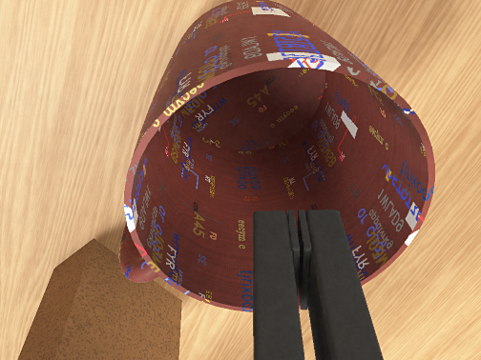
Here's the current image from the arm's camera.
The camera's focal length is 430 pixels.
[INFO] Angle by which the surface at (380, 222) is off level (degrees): 88
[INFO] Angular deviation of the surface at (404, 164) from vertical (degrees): 2
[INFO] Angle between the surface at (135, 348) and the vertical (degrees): 0
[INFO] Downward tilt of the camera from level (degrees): 56
